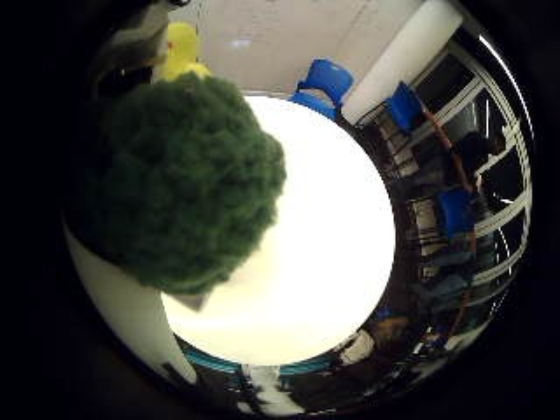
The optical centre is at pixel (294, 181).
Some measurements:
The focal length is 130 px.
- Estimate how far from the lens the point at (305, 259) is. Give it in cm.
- ~34.3 cm
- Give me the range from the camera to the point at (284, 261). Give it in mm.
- ~324 mm
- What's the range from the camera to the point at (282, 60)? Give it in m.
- ~1.211 m
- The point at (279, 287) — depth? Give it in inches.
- ~11.3 in
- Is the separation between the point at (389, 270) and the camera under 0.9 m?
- Yes
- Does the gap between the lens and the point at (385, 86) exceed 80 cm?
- Yes
